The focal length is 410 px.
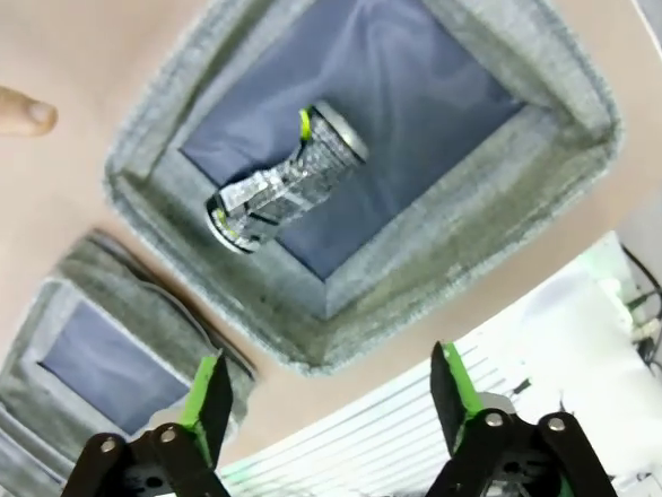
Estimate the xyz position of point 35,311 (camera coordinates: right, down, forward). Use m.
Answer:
(-0.285, 0.059, 0.325)

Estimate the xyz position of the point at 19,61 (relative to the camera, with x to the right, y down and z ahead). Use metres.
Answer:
(-0.281, -0.173, 0.270)

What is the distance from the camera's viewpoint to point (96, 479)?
0.07 meters

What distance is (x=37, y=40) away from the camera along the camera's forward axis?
0.26 metres

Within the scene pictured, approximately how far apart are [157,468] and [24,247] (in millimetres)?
401

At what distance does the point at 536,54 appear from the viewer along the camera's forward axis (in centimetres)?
19.9

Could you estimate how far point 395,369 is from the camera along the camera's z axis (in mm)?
395

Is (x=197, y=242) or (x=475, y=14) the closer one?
(x=475, y=14)

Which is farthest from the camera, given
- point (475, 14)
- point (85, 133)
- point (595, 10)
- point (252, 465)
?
point (252, 465)

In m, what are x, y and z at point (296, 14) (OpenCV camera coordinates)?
(-0.022, -0.160, 0.251)

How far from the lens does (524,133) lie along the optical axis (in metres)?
0.27

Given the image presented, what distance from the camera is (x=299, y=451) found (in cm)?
67.9

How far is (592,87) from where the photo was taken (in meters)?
0.19

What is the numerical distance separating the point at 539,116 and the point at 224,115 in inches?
9.05

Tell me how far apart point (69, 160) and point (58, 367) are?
0.27 m

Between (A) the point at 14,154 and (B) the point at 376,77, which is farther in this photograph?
(A) the point at 14,154

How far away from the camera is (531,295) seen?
499mm

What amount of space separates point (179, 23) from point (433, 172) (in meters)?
0.22

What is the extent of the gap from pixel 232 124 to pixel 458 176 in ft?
0.56

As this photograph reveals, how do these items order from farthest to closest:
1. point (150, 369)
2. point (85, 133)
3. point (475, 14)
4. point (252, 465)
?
point (252, 465) → point (150, 369) → point (85, 133) → point (475, 14)

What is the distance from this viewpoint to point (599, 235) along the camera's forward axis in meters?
0.32

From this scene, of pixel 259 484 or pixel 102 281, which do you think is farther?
pixel 259 484

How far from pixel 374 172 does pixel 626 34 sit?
0.25m
